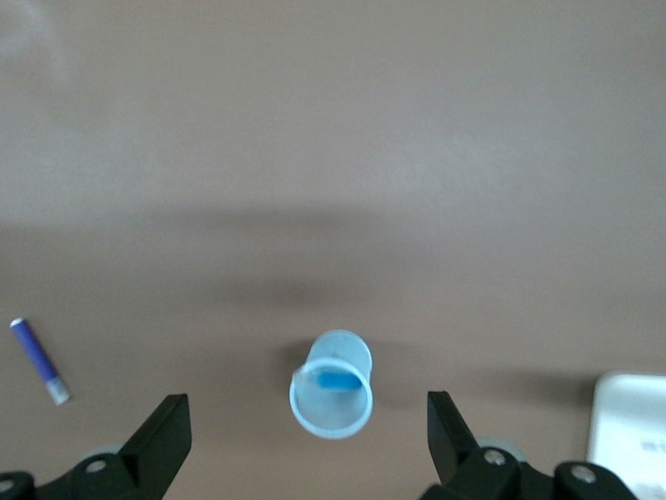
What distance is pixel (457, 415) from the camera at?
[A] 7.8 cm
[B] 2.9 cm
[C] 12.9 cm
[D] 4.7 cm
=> [C] 12.9 cm
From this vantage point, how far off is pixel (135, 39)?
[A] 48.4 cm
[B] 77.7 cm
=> [A] 48.4 cm
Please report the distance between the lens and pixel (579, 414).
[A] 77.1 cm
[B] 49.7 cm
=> [B] 49.7 cm
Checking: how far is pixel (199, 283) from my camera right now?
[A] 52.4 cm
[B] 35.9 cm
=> [A] 52.4 cm
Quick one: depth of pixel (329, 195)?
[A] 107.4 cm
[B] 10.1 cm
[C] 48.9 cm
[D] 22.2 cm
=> [C] 48.9 cm
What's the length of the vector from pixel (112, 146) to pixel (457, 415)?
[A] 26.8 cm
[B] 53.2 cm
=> [B] 53.2 cm
